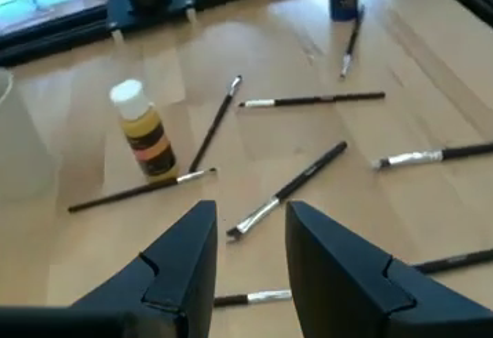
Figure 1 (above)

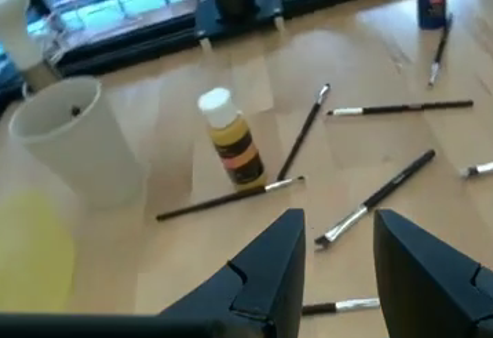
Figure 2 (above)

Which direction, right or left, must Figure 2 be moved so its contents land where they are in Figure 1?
left

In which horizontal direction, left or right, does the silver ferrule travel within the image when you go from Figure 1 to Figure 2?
right

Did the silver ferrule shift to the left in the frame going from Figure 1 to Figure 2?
no

